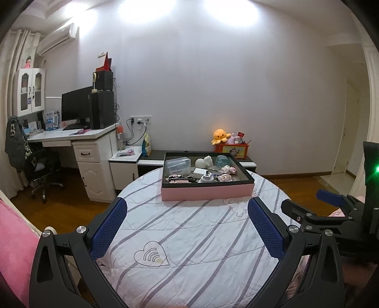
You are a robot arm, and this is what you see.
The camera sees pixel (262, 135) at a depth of 1636 millimetres.
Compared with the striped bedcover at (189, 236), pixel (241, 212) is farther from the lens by 73 millimetres.
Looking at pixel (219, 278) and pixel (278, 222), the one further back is pixel (219, 278).
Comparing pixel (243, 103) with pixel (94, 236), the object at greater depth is pixel (243, 103).
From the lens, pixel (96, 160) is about 1126 millimetres away.
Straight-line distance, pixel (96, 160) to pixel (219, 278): 1284 millimetres.
